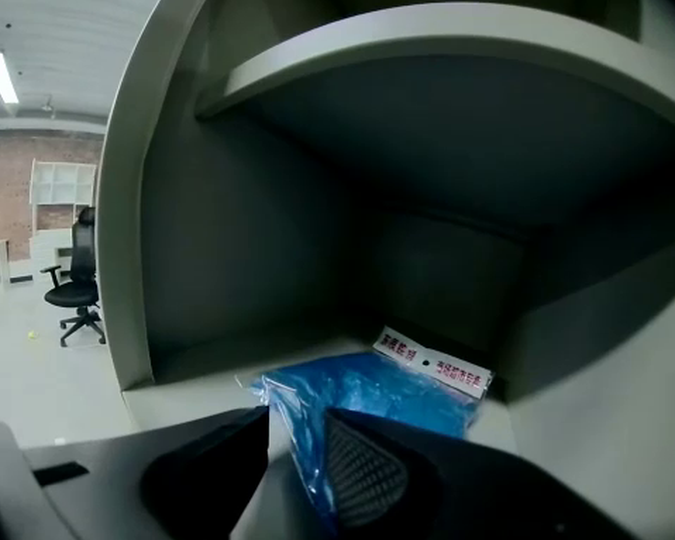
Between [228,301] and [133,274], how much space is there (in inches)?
4.03

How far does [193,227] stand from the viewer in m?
0.14

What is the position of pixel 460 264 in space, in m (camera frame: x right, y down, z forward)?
(0.218, -0.015, 0.370)

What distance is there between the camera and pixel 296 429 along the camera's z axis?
0.10 meters

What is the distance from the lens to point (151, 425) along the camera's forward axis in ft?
0.24

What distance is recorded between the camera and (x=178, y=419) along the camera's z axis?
84 millimetres

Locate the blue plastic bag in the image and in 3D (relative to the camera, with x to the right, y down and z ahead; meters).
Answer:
(385, 396), at (0.039, 0.094, 0.145)

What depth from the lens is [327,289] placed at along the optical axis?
1.176 ft

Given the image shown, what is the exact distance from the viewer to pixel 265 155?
0.605ft

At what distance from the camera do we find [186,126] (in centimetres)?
11.5

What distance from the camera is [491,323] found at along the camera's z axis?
34.1cm

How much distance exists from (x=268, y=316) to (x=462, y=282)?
33.3cm

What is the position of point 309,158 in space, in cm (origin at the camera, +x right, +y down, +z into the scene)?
(-2.9, -13.1, 24.0)

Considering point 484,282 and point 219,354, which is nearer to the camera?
point 219,354

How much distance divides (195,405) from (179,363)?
0.05m

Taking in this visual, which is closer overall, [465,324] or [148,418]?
[148,418]

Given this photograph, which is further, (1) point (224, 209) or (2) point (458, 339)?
(2) point (458, 339)

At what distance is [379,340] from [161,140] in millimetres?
273
